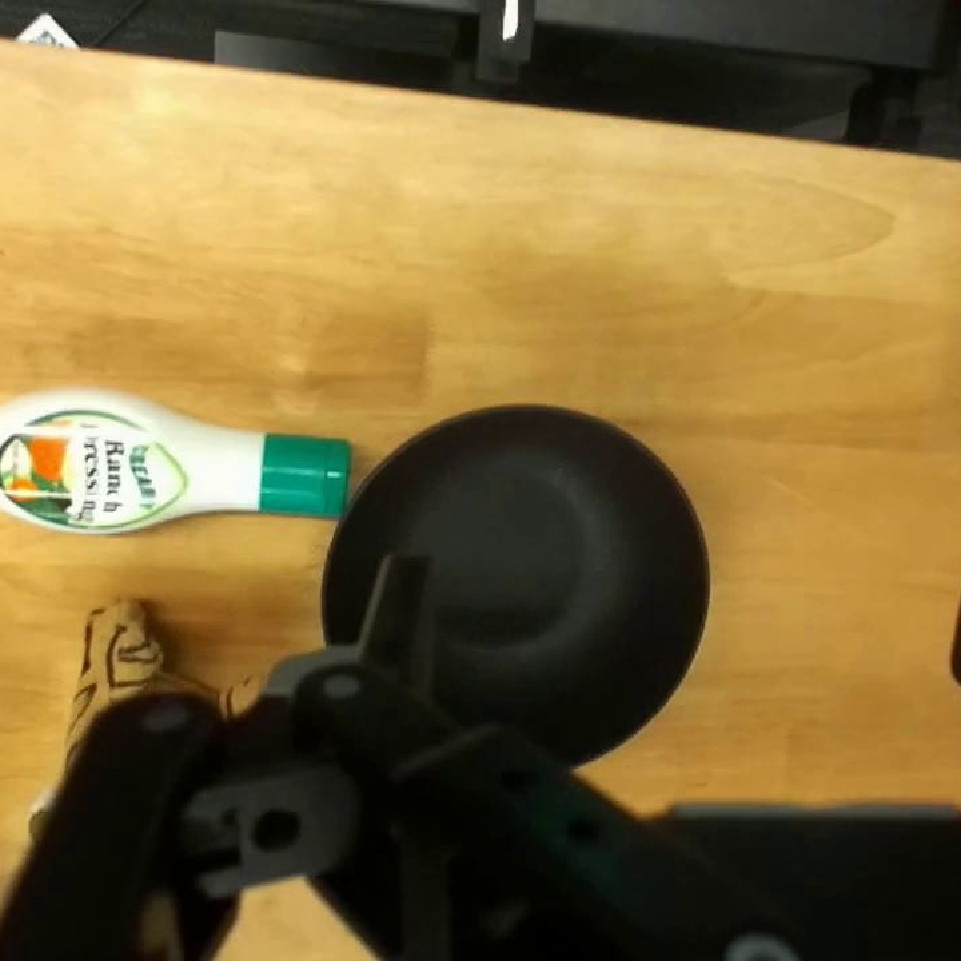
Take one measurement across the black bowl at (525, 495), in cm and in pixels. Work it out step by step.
True size ≈ 16.6 cm
Edge pixels: (370, 475), (690, 663)
Size in the image = √((690 − 370)² + (663 − 475)²) = 371 px
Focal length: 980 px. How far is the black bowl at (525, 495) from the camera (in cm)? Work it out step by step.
Depth = focal length × true size / size in the image = 980 × 16.6 / 371 = 43.8 cm
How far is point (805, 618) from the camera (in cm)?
51.6
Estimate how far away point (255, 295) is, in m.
0.441
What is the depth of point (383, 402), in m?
0.458
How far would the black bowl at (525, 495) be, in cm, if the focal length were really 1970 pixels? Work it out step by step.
Depth = focal length × true size / size in the image = 1970 × 16.6 / 371 = 88.1 cm
